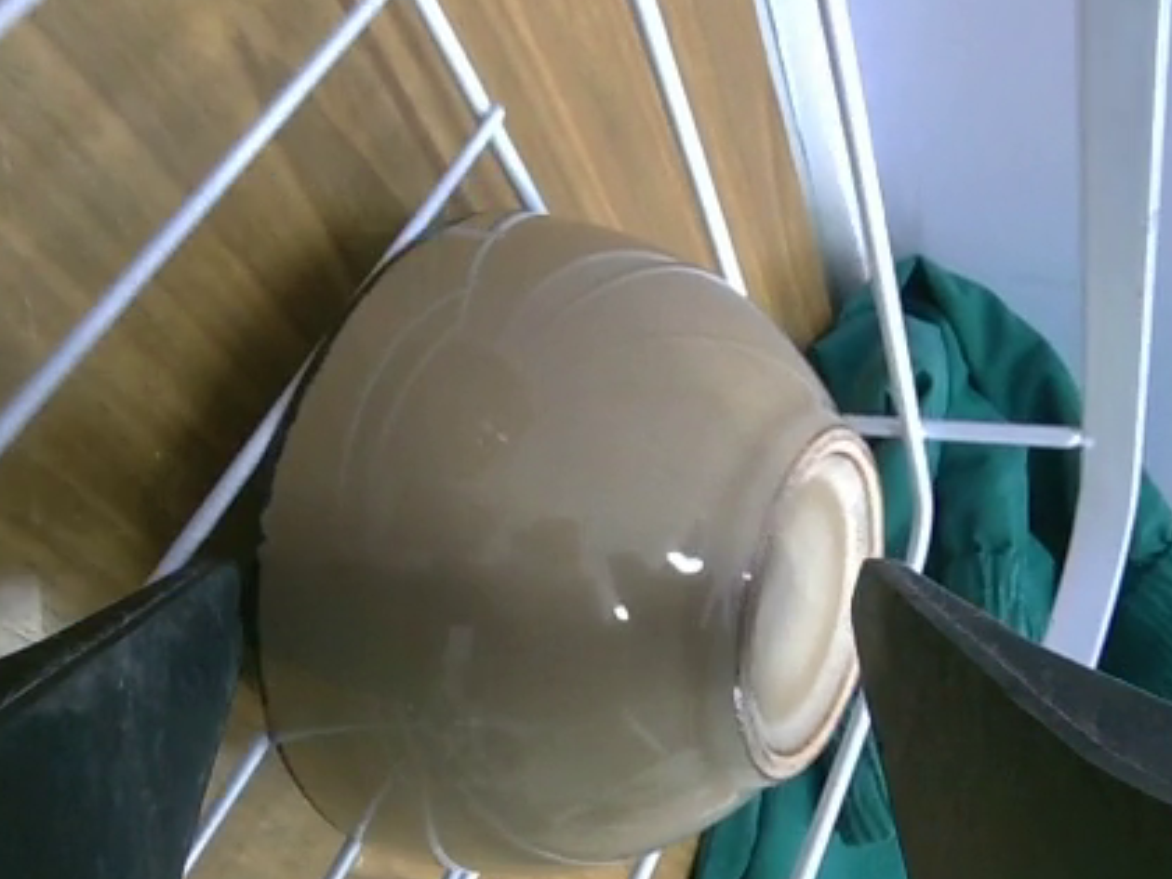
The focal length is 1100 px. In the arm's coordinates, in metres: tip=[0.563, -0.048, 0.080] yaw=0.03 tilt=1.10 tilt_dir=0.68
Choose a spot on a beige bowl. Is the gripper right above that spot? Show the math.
Beige bowl: pixel (573, 517)
Going straight down, the gripper lands at: (543, 591)
Error right in the image ≈ -0.007 m, ignoring height (the point only appears right of the landing spot because of the viewpoint)
Error up in the image ≈ 0.014 m
Image right, in the arm's axes = (cos(yaw), sin(yaw)) = (cos(0.03), sin(0.03)) = (1.000, 0.030)
Image up, in the arm's axes = (-sin(yaw), cos(yaw)) = (-0.030, 1.000)
Move = error right × image right + error up × image up = -0.007 × (1.000, 0.030) + 0.014 × (-0.030, 1.000) = (-0.007, 0.014) m
Goal = tip + move = (0.563, -0.048) + (-0.007, 0.014) = (0.556, -0.034) m
Distance to move = √((-0.007)² + 0.014²) = 0.016 m
Lined up (within 0.02 m)? 0.016 < 0.02, so yes
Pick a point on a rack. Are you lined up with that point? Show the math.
Rack: pixel (1114, 104)
Going straight down, the gripper lands at: (543, 591)
Error right in the image ≈ 0.058 m
Error up in the image ≈ 0.063 m
Image right, in the arm's axes = (cos(yaw), sin(yaw)) = (cos(0.03), sin(0.03)) = (1.000, 0.030)
Image up, in the arm's axes = (-sin(yaw), cos(yaw)) = (-0.030, 1.000)
Move = error right × image right + error up × image up = 0.058 × (1.000, 0.030) + 0.063 × (-0.030, 1.000) = (0.056, 0.065) m
Goal = tip + move = (0.563, -0.048) + (0.056, 0.065) = (0.619, 0.017) m
Distance to move = √(0.056² + 0.065²) = 0.086 m
Lined up (within 0.02 m)? 0.086 ≥ 0.02, so no
